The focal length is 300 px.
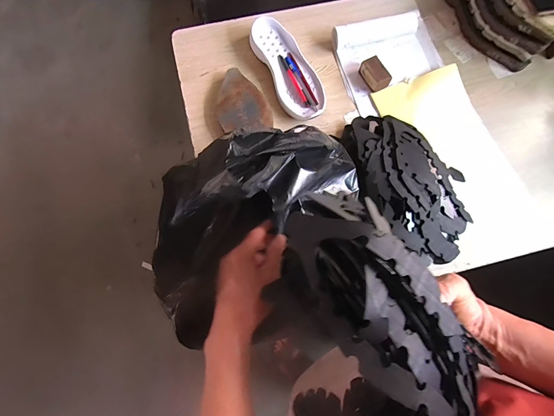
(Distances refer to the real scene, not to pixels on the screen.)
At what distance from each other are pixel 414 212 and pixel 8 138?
5.693ft

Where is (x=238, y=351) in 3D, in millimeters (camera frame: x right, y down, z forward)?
(-38, 142, 299)

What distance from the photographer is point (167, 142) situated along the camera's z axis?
54.43 inches

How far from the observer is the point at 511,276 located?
4.574ft

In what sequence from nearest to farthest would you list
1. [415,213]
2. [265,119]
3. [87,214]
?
[415,213] < [265,119] < [87,214]

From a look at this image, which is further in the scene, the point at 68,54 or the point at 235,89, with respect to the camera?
the point at 68,54

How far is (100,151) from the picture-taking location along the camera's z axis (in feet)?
4.46

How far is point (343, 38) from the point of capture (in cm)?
67.9

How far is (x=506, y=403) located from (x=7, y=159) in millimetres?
1866

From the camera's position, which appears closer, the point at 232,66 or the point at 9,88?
the point at 232,66

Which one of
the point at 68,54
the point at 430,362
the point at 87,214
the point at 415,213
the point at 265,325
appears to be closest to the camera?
the point at 430,362

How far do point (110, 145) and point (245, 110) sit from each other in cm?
101.0

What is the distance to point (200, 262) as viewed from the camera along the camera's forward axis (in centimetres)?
42.5

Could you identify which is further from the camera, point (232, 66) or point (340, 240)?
point (232, 66)

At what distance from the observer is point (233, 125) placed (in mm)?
627

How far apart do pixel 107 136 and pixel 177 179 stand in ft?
4.01

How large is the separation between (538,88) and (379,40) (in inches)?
14.98

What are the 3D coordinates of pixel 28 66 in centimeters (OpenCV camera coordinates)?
(-122.8, -70.0, 148.7)

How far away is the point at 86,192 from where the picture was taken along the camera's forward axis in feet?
4.37

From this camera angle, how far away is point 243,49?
2.251 feet

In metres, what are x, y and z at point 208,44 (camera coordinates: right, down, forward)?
(-0.158, -0.375, 0.691)

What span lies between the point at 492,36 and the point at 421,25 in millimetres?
150

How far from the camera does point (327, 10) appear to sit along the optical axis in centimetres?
69.8
